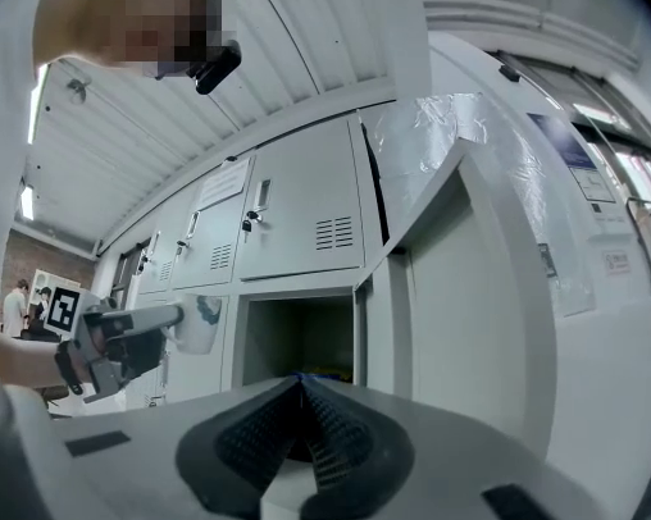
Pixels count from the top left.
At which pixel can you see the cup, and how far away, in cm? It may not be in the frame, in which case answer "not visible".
column 199, row 324, 23.2 cm
